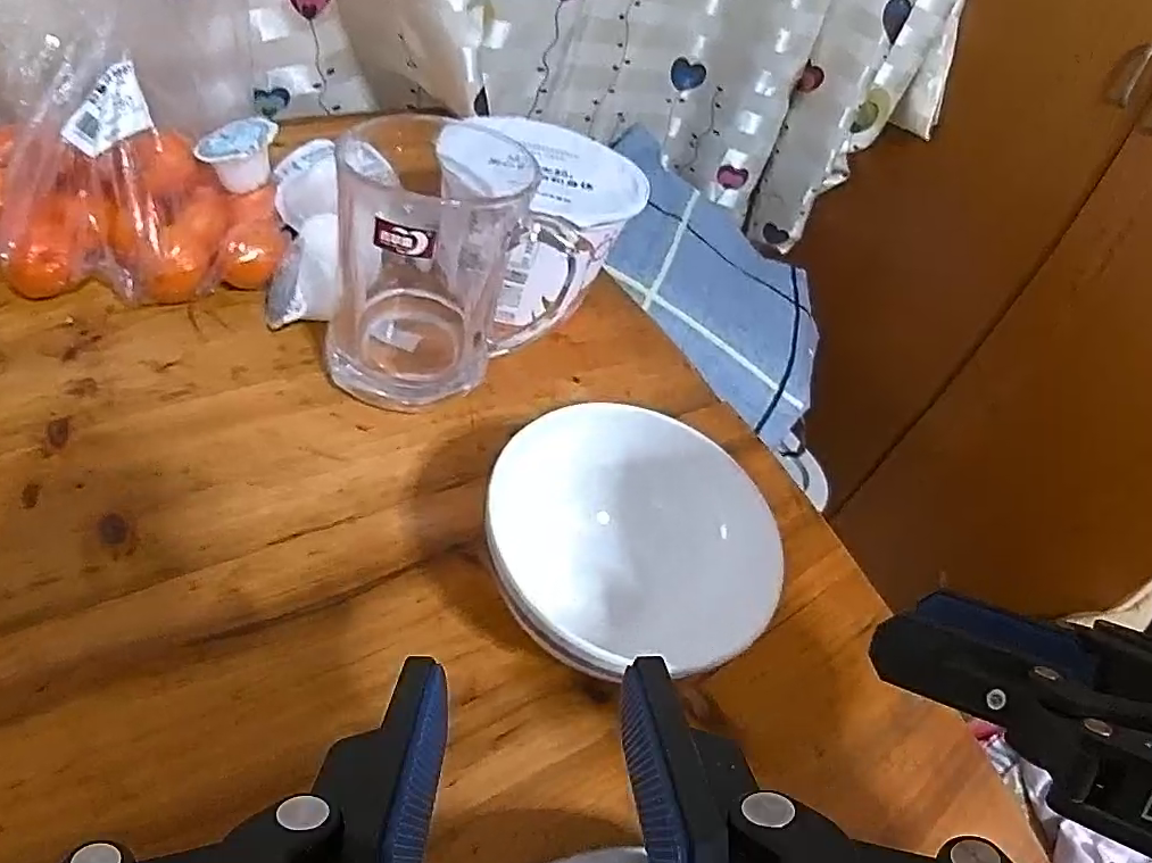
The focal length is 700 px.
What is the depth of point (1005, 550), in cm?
82.9
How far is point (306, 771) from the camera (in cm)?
22.2
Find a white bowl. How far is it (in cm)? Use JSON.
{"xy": [632, 536], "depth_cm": 28.3}
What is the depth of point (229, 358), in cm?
32.1
